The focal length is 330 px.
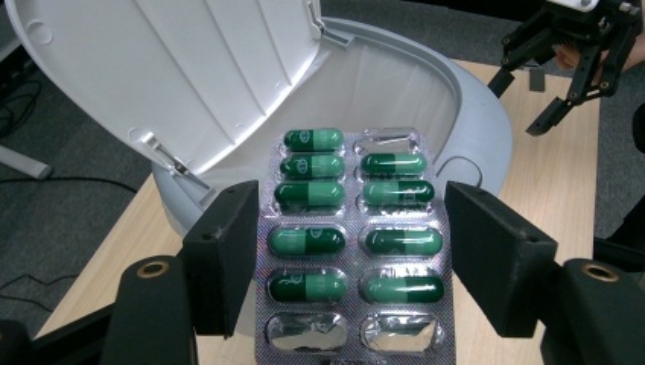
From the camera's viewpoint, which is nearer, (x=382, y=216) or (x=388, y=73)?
(x=382, y=216)

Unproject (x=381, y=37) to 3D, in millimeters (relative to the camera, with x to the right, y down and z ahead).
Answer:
(42, -104, 235)

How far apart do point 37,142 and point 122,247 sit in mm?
1598

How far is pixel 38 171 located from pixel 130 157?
399mm

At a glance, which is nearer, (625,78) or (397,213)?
(397,213)

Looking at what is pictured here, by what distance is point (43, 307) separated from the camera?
1167 millimetres

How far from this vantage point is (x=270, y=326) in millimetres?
82

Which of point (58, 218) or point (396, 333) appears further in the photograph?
point (58, 218)

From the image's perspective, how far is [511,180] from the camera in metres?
0.433

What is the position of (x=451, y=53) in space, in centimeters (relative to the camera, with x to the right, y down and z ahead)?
(58.3, -58.5, 149.3)

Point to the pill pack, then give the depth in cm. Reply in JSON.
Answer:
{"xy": [352, 244], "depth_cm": 8.6}

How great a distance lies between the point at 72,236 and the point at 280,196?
1.568 metres

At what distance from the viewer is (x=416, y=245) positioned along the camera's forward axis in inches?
3.23

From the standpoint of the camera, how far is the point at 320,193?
0.089 meters

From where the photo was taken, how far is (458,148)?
180mm

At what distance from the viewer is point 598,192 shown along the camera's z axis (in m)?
1.078

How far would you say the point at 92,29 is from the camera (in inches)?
5.49

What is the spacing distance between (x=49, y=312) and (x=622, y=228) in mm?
1645
